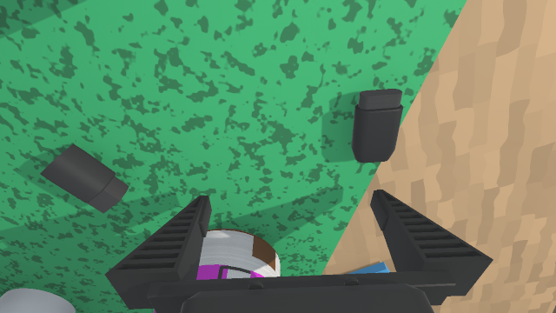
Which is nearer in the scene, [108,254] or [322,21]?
[322,21]

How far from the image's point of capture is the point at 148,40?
0.362 feet

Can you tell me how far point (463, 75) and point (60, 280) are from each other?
297mm

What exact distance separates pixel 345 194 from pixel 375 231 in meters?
0.044

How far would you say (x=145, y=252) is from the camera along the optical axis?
0.345 feet

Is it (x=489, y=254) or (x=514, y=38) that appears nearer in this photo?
(x=514, y=38)

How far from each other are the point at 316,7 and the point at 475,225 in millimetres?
173

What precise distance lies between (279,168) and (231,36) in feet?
0.231

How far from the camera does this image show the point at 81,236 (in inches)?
6.98

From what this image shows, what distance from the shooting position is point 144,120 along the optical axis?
0.131 metres

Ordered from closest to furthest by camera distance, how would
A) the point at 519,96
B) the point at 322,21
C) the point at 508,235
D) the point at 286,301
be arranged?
1. the point at 286,301
2. the point at 322,21
3. the point at 519,96
4. the point at 508,235

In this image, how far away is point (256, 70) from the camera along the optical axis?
0.386ft

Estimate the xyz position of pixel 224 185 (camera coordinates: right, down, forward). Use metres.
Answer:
(-0.031, 0.017, 0.154)

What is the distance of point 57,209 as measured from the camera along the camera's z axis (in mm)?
163

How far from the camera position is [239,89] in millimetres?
122

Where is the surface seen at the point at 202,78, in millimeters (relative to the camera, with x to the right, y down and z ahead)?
(-34, -35, 119)

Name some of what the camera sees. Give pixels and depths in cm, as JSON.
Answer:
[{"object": "plug", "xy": [86, 178], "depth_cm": 13.1}]

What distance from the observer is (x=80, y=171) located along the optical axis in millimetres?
130
